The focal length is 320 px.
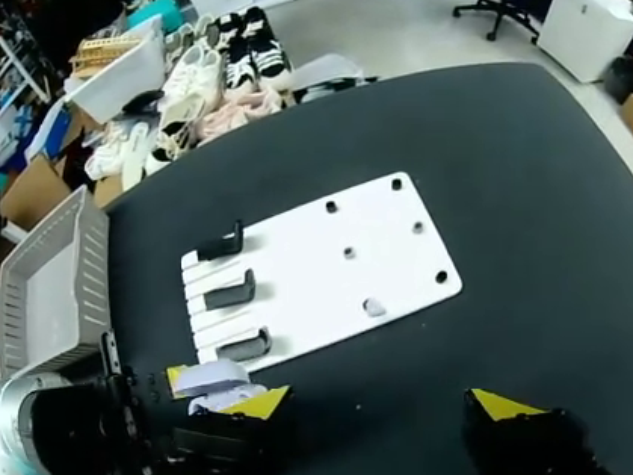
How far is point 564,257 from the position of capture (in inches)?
11.62

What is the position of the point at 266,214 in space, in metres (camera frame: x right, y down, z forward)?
(-0.062, -0.029, 0.393)

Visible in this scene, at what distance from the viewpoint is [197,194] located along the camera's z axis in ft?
1.419

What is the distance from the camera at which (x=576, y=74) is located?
137.2cm

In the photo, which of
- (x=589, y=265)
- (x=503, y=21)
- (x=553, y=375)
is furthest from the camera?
(x=503, y=21)

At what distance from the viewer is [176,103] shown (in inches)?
30.52

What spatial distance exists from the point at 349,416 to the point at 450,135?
373 millimetres

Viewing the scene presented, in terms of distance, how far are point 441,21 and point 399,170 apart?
2.163 metres

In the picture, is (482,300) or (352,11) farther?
(352,11)

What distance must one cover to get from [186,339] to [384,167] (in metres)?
0.321

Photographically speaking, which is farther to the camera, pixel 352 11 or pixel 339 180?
pixel 352 11

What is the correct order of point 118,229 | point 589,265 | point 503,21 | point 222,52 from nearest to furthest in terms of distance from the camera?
point 589,265
point 118,229
point 222,52
point 503,21

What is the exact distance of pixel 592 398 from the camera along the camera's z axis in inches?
8.70

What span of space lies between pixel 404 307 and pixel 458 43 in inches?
80.88

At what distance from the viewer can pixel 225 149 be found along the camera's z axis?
0.458 meters

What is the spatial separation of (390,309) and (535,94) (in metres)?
0.446

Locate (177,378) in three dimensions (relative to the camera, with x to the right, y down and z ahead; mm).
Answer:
(-85, 78, 162)

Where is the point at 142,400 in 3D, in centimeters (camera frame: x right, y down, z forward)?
(-12.9, 10.6, 18.0)

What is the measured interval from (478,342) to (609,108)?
2152 millimetres

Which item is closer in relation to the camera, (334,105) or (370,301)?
(370,301)

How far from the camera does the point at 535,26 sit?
1632 millimetres

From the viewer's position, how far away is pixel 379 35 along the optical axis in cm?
177.2

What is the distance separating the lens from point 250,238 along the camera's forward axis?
1.221 feet
